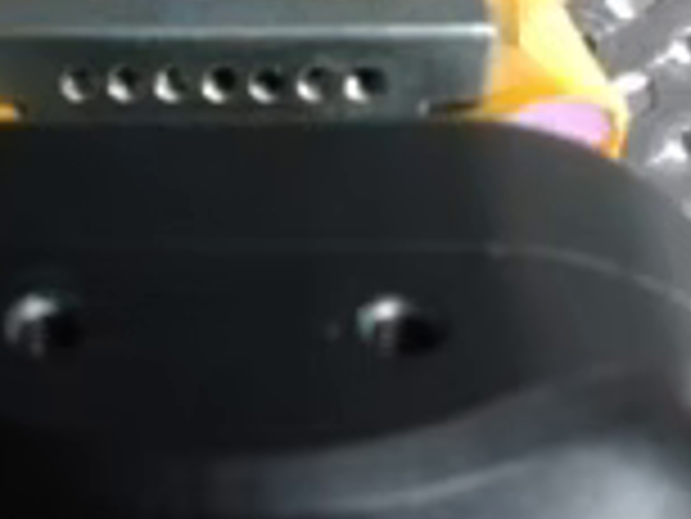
Operator: Say the depth of the spot at (x=648, y=74). Answer in cm. No need to be exact.
Robot: 26 centimeters.
Operator: Which one is less deep in the scene, the spot at (x=557, y=372) or the connector at (x=228, y=47)?
Robot: The spot at (x=557, y=372).
Operator: is the spot at (x=503, y=101) further away than 30 centimeters from cam
Robot: No.
Operator: Checking: how far is the spot at (x=557, y=372) from the connector at (x=228, y=47), in cm? No need to be exact.
Robot: 5 centimeters.
